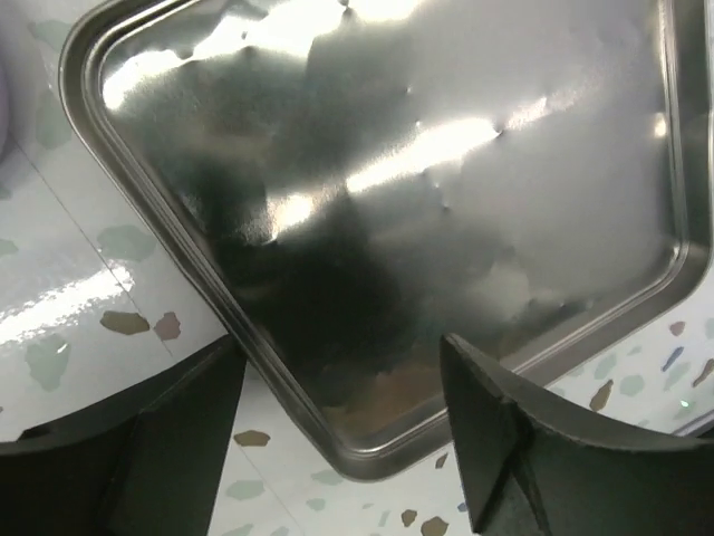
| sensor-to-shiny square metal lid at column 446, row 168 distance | 5.9 in |
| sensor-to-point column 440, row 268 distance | 6.5 in |
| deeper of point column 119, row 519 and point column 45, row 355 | Point column 45, row 355 |
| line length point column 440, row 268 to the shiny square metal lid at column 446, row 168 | 1.5 in |
